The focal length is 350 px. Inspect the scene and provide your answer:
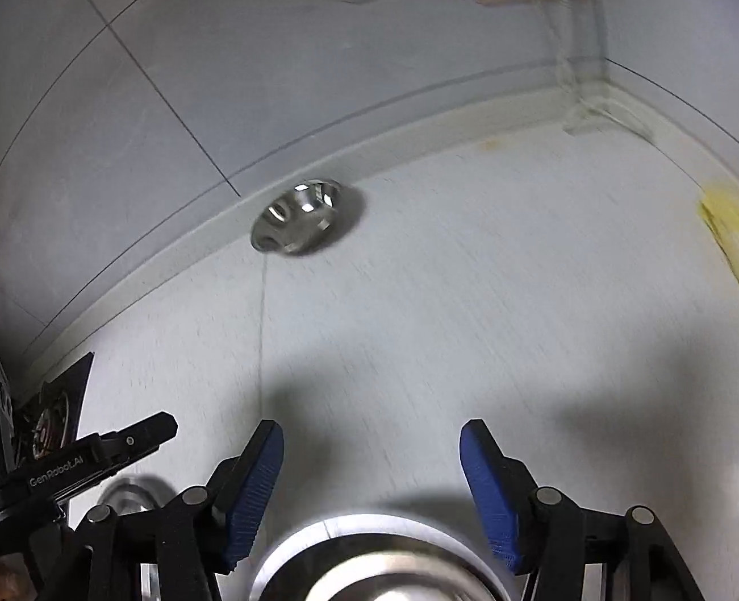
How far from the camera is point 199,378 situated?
0.394 m

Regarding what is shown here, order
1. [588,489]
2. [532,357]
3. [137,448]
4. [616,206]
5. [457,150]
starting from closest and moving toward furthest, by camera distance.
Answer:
[137,448] < [588,489] < [532,357] < [616,206] < [457,150]

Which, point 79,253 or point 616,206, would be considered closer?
point 616,206

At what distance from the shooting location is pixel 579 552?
1.87 inches

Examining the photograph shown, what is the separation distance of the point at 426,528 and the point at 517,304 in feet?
0.686

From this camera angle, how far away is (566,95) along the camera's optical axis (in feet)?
1.272

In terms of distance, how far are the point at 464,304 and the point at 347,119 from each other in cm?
28.2

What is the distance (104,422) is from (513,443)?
0.597 m

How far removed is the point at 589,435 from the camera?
0.713 ft

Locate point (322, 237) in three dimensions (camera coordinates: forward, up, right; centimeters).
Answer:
(44.4, 8.1, -6.1)

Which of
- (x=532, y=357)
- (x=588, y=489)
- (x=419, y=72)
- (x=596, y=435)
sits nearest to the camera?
(x=588, y=489)

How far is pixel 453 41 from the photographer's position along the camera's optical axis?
1.097ft

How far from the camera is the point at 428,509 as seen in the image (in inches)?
9.10

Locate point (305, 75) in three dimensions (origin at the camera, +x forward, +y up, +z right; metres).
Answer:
(0.353, 0.275, -0.075)

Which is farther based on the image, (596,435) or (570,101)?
(570,101)

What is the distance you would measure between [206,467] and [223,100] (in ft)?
1.418

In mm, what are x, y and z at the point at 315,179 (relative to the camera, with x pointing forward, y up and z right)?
(464, 171, -75)

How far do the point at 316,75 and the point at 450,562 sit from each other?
49.6 cm

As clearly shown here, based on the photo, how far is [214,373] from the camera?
387 millimetres

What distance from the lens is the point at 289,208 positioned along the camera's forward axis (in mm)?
466

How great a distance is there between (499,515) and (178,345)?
1.589ft

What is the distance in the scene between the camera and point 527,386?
0.850 feet

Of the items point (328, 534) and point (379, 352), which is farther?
point (379, 352)
